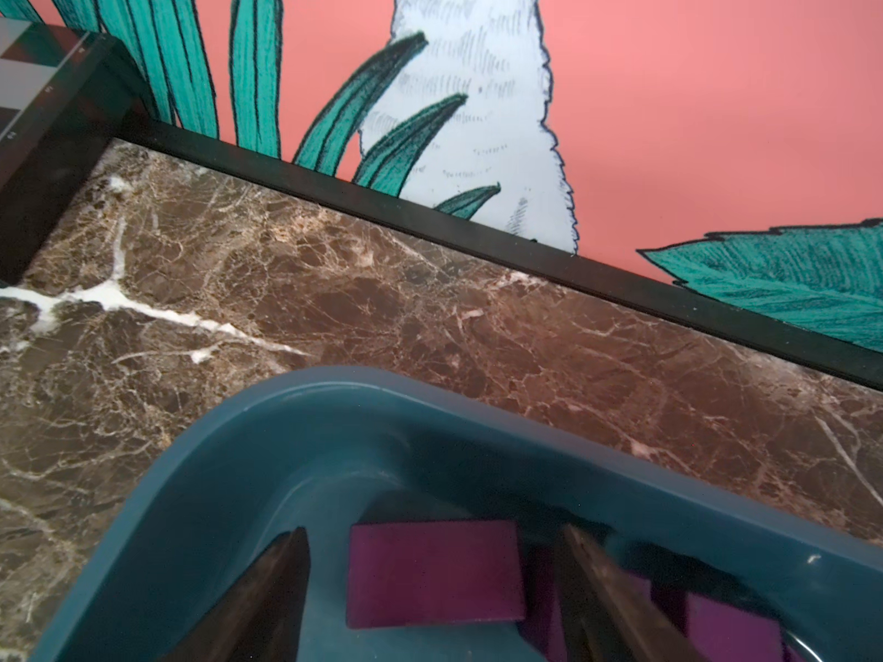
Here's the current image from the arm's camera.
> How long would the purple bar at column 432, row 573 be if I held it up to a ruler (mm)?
59 mm
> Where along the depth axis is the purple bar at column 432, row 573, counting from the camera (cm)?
12.7 cm
